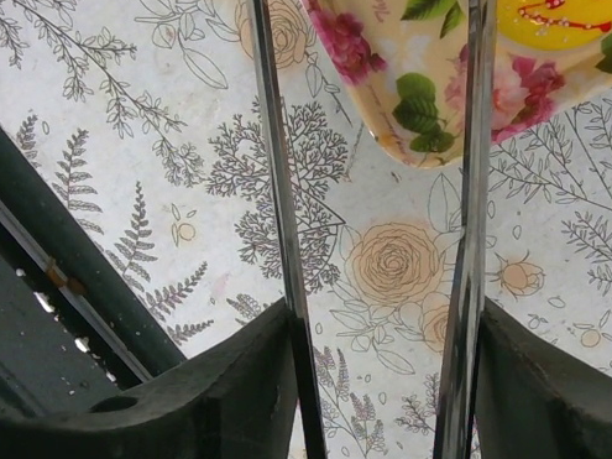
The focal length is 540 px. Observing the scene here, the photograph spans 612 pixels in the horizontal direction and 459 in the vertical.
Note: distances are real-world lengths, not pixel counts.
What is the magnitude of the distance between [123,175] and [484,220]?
151 mm

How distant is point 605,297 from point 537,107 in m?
0.096

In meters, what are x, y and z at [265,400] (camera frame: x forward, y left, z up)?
(0.101, 0.007, -0.032)

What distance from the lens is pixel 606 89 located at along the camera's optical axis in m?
0.196

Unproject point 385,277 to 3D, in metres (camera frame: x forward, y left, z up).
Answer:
(0.233, -0.035, -0.021)

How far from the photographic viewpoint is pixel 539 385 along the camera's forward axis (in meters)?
0.077

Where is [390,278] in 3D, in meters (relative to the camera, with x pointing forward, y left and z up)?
(0.233, -0.038, -0.022)

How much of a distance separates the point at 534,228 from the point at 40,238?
21.6 cm

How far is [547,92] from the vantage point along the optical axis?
190 millimetres

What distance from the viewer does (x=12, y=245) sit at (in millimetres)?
254

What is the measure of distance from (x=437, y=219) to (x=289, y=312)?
11.4 cm

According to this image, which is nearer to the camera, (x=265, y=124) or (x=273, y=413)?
(x=273, y=413)

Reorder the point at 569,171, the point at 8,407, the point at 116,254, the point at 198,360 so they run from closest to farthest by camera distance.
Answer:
the point at 198,360 → the point at 569,171 → the point at 116,254 → the point at 8,407

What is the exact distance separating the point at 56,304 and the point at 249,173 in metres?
0.111

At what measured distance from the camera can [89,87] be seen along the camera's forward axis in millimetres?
224

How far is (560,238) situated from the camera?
21.7 centimetres

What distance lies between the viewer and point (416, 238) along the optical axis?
8.88 inches

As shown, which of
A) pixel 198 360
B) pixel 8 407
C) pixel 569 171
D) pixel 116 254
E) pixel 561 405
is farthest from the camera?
pixel 8 407

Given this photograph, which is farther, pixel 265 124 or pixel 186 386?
pixel 265 124

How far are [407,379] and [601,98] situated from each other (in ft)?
0.492

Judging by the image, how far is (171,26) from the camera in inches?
8.36

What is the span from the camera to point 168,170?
9.08 inches

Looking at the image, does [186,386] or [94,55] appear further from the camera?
[94,55]
